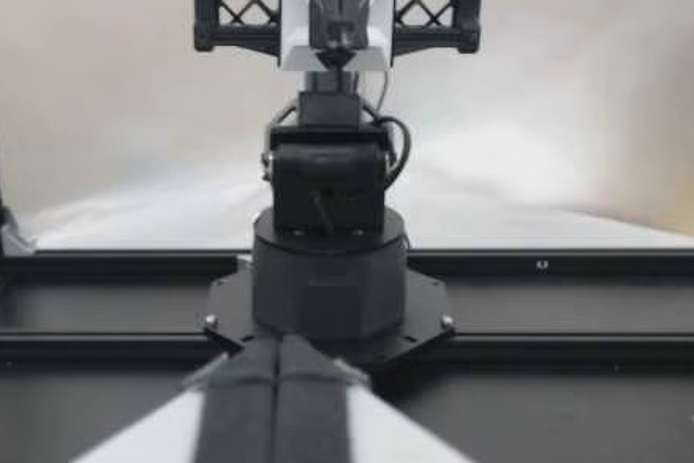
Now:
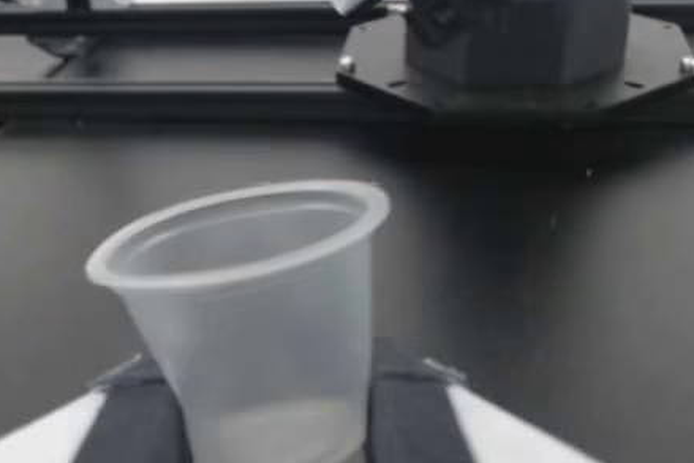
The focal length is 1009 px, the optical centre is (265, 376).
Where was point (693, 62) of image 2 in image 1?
[449, 319]
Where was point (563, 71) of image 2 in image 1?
[361, 330]
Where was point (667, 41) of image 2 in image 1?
[434, 296]
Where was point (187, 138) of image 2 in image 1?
[94, 376]
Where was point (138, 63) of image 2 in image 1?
[47, 304]
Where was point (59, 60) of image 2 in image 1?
out of view
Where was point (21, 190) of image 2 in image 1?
out of view
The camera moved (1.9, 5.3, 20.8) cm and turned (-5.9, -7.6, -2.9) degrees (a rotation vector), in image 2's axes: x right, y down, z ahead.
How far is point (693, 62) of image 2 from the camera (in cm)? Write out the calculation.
Match in image 1: (449, 319)
Lens distortion: small
Without the rotation = (449, 319) rotated by (5.9, 7.6, 2.9) degrees = (600, 223)
Disparity in y = 223 - 62 = 161 px
Pixels from centre = 223 - 376 = -153 px
Depth = (focal length * move down - pixels from centre * move ahead) / disparity = (1009 * 5.3 - (-153) * 20.8) / 161 = (5347.7 - (-3182.4)) / 161 = 8530.1 / 161 = 53.0 cm
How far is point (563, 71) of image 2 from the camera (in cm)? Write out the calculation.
Match in image 1: (361, 330)
Lens distortion: small
Without the rotation = (361, 330) rotated by (5.9, 7.6, 2.9) degrees = (505, 231)
Disparity in y = 231 - 71 = 160 px
Pixels from centre = 231 - 376 = -145 px
Depth = (focal length * move down - pixels from centre * move ahead) / disparity = (1009 * 5.3 - (-145) * 20.8) / 160 = (5347.7 - (-3016)) / 160 = 8363.7 / 160 = 52.3 cm
